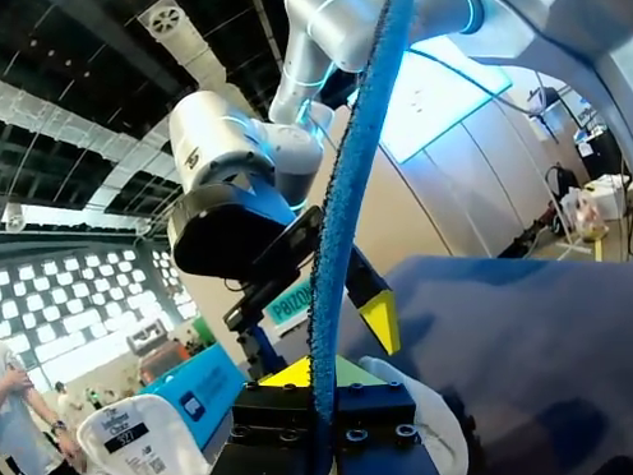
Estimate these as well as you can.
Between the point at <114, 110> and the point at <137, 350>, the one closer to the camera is the point at <137, 350>.
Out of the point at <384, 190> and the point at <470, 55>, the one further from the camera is the point at <384, 190>.
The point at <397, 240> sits 6.7 feet from the camera.
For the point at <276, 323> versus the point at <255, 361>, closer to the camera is the point at <255, 361>.
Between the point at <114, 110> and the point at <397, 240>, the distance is 17.7 feet.
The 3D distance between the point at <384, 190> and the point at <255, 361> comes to 6.6 feet.
